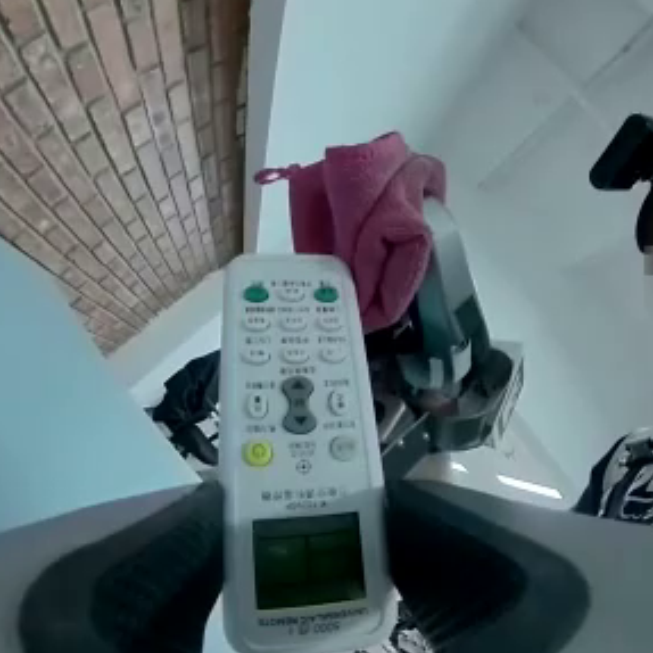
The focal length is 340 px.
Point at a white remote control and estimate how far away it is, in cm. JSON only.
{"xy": [296, 451], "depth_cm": 10.2}
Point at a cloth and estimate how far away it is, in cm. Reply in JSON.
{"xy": [353, 210], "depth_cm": 12.0}
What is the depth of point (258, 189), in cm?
108.6
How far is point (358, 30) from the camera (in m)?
0.682
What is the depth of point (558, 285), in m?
2.244
